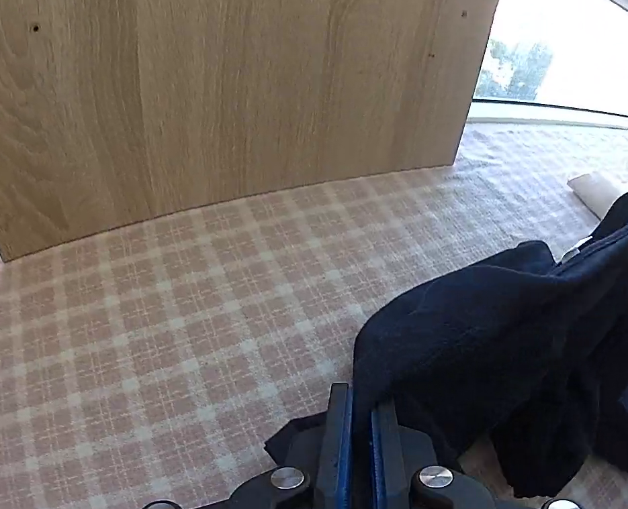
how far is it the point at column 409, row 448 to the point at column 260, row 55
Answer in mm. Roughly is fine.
around 333 mm
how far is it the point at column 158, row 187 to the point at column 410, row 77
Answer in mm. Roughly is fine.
around 277 mm
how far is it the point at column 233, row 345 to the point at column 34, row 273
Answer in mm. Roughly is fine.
around 208 mm
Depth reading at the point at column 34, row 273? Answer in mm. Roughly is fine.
around 319 mm
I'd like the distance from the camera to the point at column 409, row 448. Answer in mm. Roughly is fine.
around 85 mm
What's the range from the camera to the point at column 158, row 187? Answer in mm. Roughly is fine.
around 365 mm
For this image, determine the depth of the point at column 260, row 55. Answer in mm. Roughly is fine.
around 328 mm
